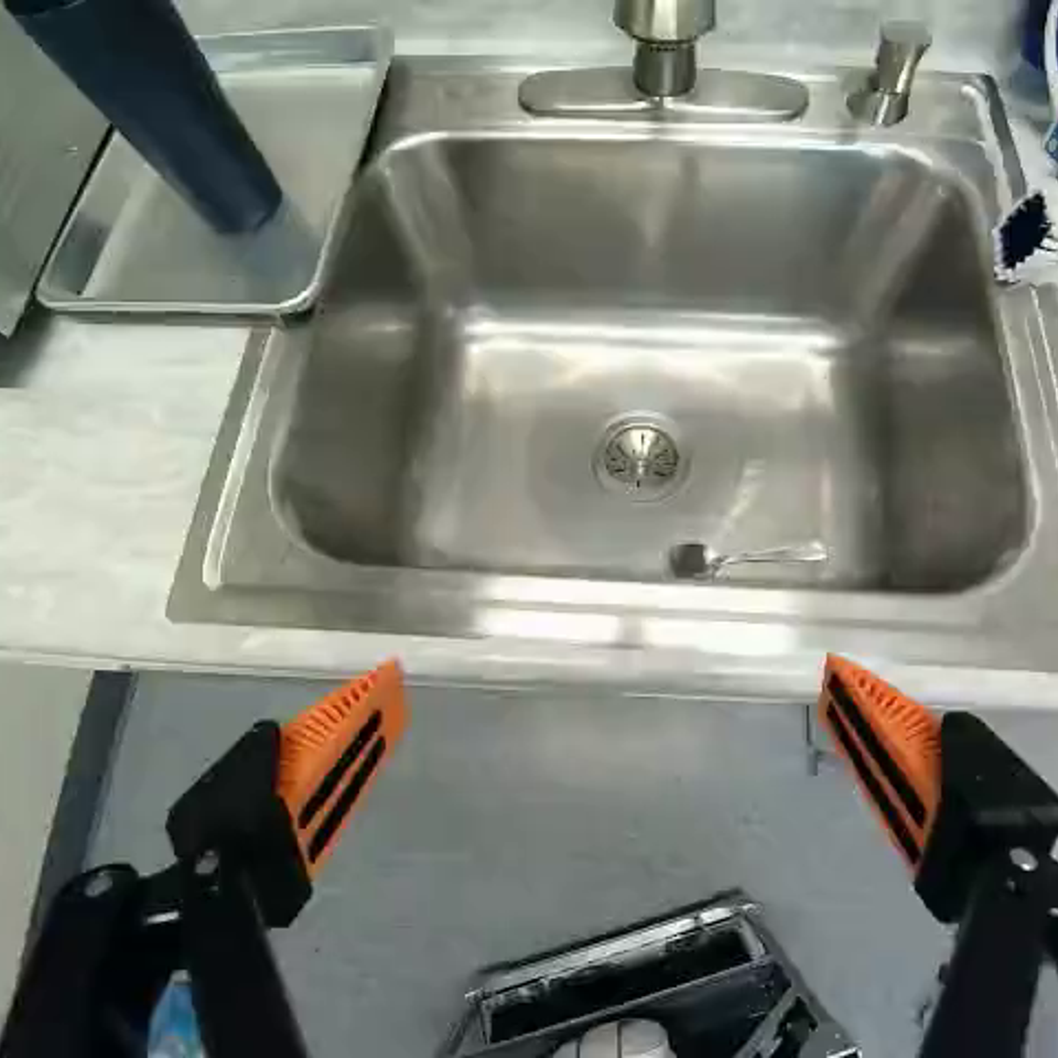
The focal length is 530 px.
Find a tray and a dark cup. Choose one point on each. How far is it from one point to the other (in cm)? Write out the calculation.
Tray: pixel (316, 133), depth ≈ 45.8 cm
Dark cup: pixel (168, 109), depth ≈ 33.4 cm
Difference across the image ≈ 8.4 cm
Depth difference = 45.8 − 33.4 = 12.4 cm
Total distance = √(difference across the image² + depth difference²) = √(8.4² + 12.4²) = 15.0 cm
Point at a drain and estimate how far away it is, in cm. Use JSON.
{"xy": [642, 457], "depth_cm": 60.6}
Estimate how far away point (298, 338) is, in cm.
40.4
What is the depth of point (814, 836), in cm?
105.5
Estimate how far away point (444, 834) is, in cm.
105.0
